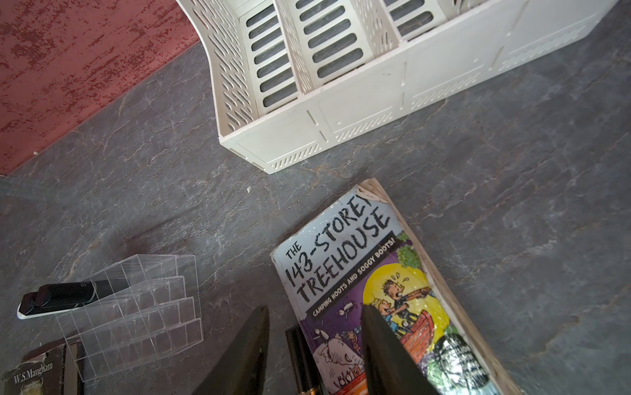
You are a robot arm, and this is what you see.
If the robot picked up the white perforated file rack at pixel (320, 69), which horizontal direction would it need to carry it to reach the dark book at pixel (53, 368)? Return JSON.
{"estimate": "left"}
in the photo, does the dark book at pixel (53, 368) have to go down or up to get to the white perforated file rack at pixel (320, 69)? Return JSON.
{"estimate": "up"}
fingertips past the dark book at pixel (53, 368) after moving the gripper 5 cm forward? Return JSON.
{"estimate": false}
would the gripper's fingertips end up beyond the white perforated file rack at pixel (320, 69) after going 40 cm forward? Return JSON.
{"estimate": true}
